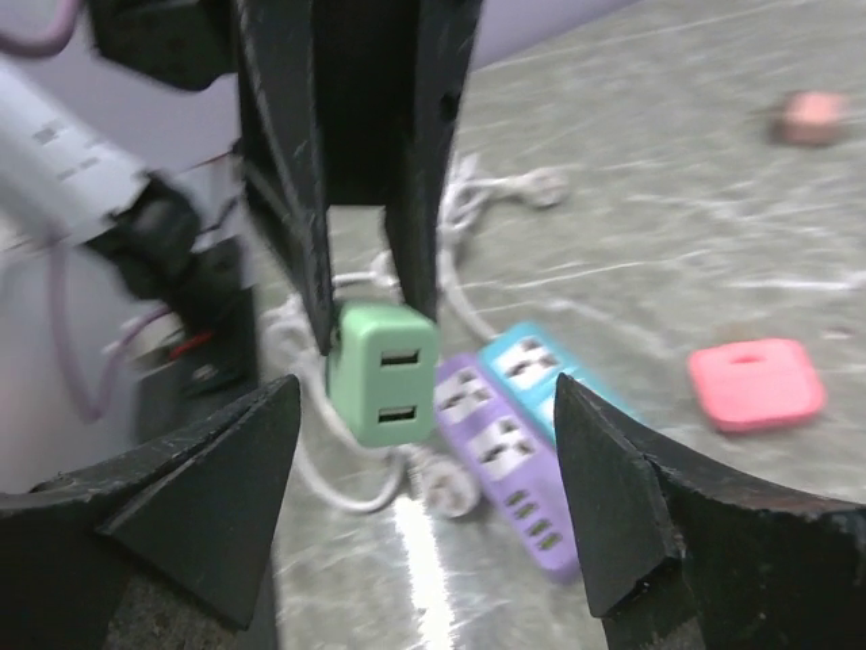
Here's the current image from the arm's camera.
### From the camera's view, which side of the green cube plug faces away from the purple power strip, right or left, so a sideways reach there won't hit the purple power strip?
Left

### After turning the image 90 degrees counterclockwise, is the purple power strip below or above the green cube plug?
Above

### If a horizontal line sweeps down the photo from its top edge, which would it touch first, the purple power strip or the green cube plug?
The green cube plug

